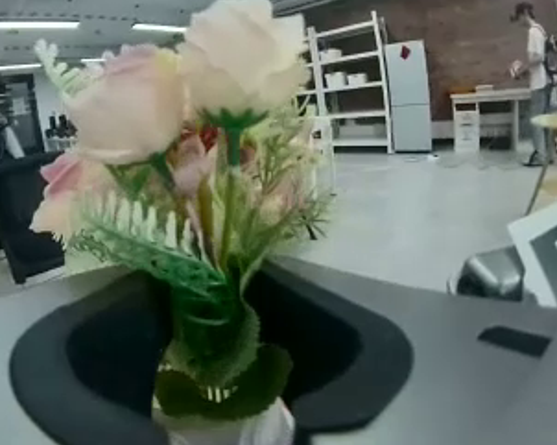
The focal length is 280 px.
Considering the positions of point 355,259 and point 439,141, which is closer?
point 355,259

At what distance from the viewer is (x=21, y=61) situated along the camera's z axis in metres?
2.927

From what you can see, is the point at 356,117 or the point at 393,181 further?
the point at 356,117

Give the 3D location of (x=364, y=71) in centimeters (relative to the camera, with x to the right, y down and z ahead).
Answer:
(144.3, -222.4, 393.4)

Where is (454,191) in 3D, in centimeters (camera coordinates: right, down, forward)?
(174.3, -20.8, 270.3)

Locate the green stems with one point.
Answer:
(216, 329)

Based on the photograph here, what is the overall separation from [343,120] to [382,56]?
4.288 feet

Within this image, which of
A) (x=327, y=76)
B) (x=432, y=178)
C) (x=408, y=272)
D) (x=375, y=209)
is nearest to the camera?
(x=408, y=272)

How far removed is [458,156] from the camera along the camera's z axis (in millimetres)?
3588

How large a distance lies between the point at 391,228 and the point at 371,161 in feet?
6.040

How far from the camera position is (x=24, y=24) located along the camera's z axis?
73.28 inches

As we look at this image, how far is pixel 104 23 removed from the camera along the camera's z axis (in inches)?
127.37

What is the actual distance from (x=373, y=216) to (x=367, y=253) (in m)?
0.555

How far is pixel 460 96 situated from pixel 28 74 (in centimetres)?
719.5

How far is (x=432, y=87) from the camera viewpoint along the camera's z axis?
3.797 metres

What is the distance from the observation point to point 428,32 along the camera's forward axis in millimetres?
3428

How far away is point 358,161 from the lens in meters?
3.976

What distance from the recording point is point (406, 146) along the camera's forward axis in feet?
12.811
